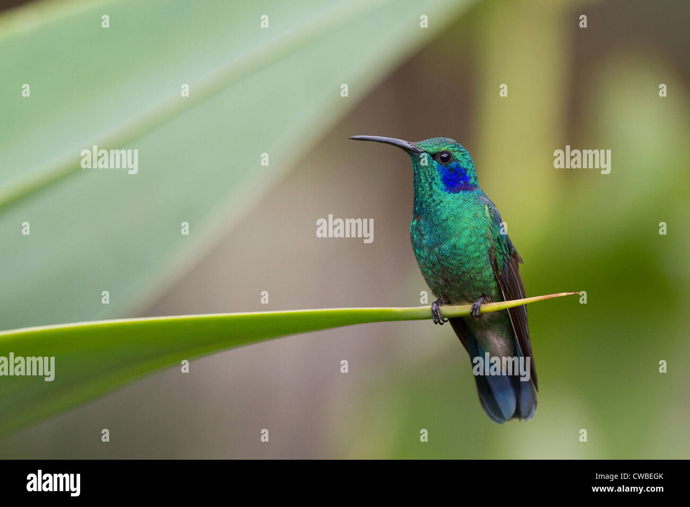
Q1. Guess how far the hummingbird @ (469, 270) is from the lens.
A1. Approx. 0.219 meters

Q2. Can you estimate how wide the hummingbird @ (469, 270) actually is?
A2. Approx. 0.025 meters

